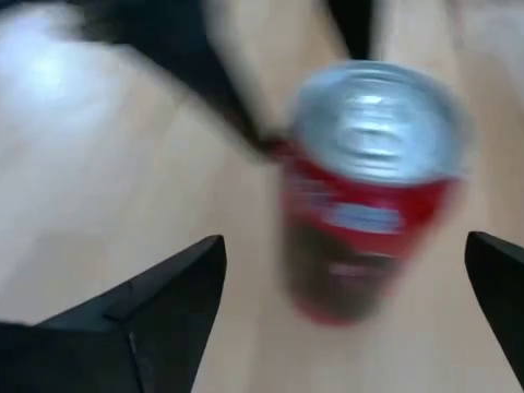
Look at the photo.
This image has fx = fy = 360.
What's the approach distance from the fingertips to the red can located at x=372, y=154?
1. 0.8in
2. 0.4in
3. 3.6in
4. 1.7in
1. 0.8in
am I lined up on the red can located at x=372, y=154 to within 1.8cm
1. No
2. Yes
1. No
